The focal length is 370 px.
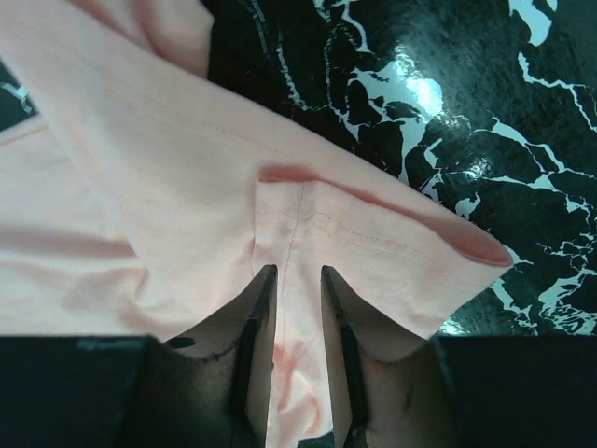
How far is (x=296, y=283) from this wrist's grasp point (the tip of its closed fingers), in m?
0.055

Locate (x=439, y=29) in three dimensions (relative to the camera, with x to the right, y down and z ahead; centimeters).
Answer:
(5.2, -7.5, 13.6)

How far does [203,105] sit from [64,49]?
0.056m

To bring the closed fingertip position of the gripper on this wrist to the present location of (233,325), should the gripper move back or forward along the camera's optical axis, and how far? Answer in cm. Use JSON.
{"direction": "back", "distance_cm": 6.2}

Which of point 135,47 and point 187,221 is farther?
point 187,221

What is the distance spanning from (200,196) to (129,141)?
0.038m

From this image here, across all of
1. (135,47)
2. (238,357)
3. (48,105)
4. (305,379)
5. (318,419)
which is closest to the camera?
(238,357)

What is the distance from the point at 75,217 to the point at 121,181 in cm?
5.9

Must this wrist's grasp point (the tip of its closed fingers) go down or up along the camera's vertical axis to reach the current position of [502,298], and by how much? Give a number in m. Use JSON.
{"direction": "down", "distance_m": 0.020}

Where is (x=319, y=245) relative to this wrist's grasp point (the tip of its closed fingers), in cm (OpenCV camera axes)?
(1.1, -1.0, 4.0)

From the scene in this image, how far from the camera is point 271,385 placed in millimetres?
266

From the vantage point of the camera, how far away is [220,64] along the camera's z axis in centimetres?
15.2

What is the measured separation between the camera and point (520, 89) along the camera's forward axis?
0.473 feet

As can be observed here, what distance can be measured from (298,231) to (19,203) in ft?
0.520

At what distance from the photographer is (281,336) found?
237 millimetres

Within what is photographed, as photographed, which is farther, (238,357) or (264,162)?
(264,162)

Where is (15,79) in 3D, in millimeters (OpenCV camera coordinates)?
(-132, -68, 166)

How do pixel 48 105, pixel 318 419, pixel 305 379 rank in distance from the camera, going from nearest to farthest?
pixel 48 105 < pixel 305 379 < pixel 318 419

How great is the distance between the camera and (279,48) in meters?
0.146

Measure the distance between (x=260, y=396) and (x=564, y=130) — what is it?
15.8 cm

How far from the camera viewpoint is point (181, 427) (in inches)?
1.85

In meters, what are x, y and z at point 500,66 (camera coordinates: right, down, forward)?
(0.077, -0.063, 0.140)

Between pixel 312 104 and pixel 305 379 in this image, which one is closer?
pixel 312 104

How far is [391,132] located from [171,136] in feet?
0.312

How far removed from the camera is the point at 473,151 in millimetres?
160

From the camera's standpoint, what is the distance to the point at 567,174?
16.1 centimetres

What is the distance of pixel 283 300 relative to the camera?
212 mm
